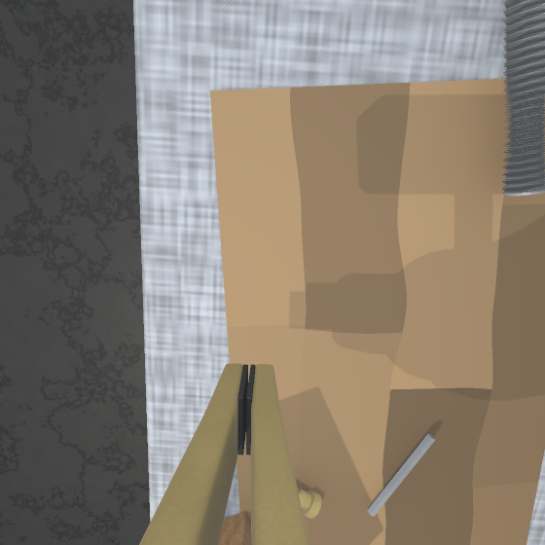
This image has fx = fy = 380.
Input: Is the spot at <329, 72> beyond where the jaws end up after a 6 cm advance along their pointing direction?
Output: yes
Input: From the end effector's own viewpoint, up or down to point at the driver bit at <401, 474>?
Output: down
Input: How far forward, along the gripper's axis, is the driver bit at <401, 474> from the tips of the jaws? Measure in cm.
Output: ~10.0 cm
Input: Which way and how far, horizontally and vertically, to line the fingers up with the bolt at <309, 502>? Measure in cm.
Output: right by 3.2 cm, down by 14.5 cm
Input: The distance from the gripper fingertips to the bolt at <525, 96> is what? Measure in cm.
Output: ~18.0 cm
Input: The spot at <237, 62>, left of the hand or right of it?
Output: left
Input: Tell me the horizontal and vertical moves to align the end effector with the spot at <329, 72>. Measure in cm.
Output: right by 3.6 cm, up by 11.7 cm
